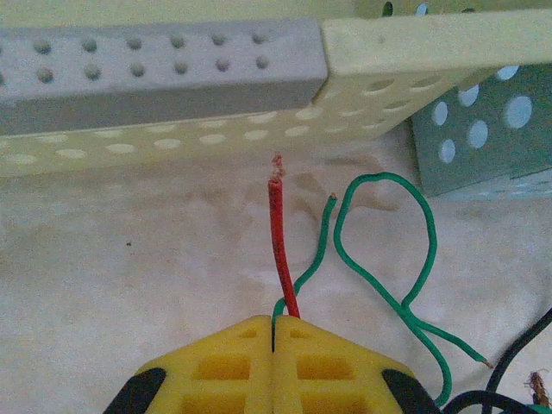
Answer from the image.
**Question:** The pale yellow perforated basket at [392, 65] sits on which side of the fingers, left or right?
**Answer:** Right

**Question:** Camera frame question: should the TCP go up or down to point at the pale yellow perforated basket?
**Answer:** Up

